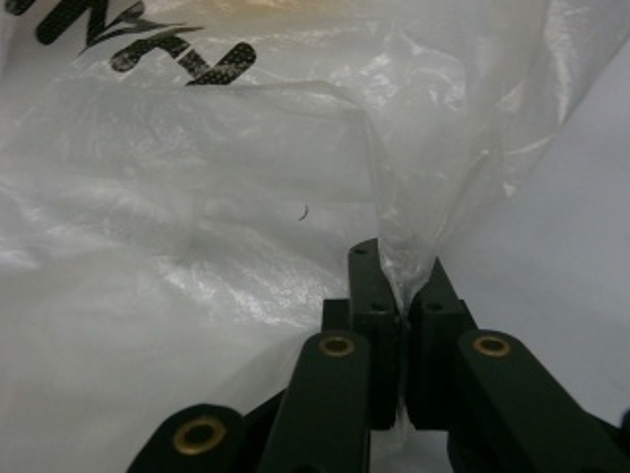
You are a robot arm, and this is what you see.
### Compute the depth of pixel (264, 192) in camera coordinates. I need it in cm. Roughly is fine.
14 cm

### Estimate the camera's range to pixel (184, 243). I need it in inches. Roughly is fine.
5 in

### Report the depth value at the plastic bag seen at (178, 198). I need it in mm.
141 mm

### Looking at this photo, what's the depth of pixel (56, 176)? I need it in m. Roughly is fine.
0.15 m

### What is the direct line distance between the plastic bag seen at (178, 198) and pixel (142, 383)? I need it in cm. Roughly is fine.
6 cm

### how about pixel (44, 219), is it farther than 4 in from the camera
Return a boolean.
true

